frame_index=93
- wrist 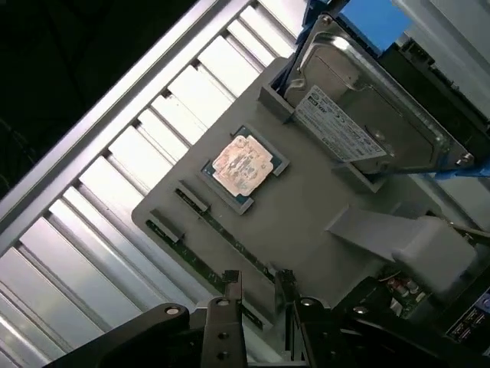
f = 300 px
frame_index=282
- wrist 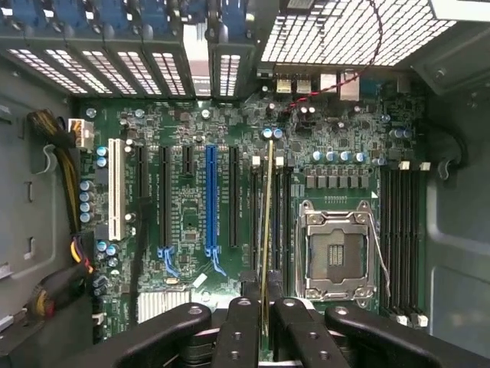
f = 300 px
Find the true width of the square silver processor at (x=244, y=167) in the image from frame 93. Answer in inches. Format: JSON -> {"estimate_in": 1.9}
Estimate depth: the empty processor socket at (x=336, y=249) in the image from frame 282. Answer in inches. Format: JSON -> {"estimate_in": 11.1}
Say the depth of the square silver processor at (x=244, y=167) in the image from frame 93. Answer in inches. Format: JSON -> {"estimate_in": 10.4}
